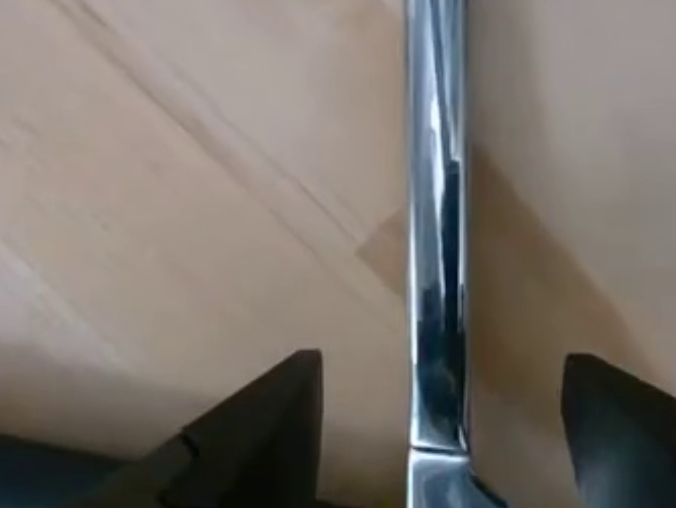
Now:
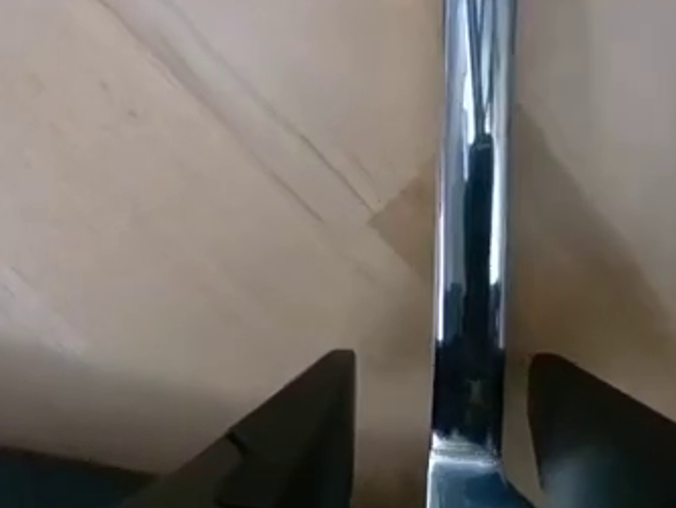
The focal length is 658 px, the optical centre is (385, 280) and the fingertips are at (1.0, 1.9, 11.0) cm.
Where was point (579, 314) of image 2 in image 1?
[545, 331]
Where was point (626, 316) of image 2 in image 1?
[588, 332]
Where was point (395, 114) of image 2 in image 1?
[374, 161]
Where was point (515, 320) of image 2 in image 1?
[488, 338]
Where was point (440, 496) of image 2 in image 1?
[419, 490]
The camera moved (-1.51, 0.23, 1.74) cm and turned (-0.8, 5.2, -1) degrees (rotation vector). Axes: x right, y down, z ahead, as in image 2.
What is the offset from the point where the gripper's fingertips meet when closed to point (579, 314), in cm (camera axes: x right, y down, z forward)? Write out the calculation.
Match in image 1: (545, 331)
Lens distortion: small
Corrected for the turn = (545, 331) rotated by (0.8, -5.2, 1) degrees = (482, 323)
Disparity in x = 482 - 579 = -97 px
Pixels from centre = 482 - 385 = 97 px
Depth = (focal length × move right - pixels from centre × move ahead) / disparity = (658 × (-1.51) - 97 × 1.74) / (-97) = (-993.58 - 168.78) / (-97) = -1162.36 / (-97) = 12.0 cm
Right of the camera = (x - centre x) × depth / focal length = (579 - 385) × 12.0 / 658 = 3.5 cm
Down from the camera = (y - centre y) × depth / focal length = (314 - 280) × 12.0 / 658 = 0.6 cm
From the fingertips = (right, down, depth) - fingertips = (3.5, 0.6, 12.0) - (1.0, 1.9, 11.0) = (2.5, -1.3, 1.0) cm
Would the fingertips close on that exact spot? maybe
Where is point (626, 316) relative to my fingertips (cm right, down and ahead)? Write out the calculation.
Match in image 1: (588, 332)
Lens distortion: small
Corrected for the turn = (588, 332) rotated by (0.8, -5.2, 1) degrees = (523, 325)
Disparity in x = 523 - 626 = -103 px
Pixels from centre = 523 - 385 = 138 px
Depth = (focal length × move right - pixels from centre × move ahead) / disparity = (658 × (-1.51) - 138 × 1.74) / (-103) = (-993.58 - 240.12) / (-103) = -1233.7 / (-103) = 12.0 cm
Right of the camera = (x - centre x) × depth / focal length = (626 - 385) × 12.0 / 658 = 4.4 cm
Down from the camera = (y - centre y) × depth / focal length = (316 - 280) × 12.0 / 658 = 0.7 cm
From the fingertips = (right, down, depth) - fingertips = (4.4, 0.7, 12.0) - (1.0, 1.9, 11.0) = (3.4, -1.2, 1.0) cm
Would the fingertips close on that exact spot? maybe
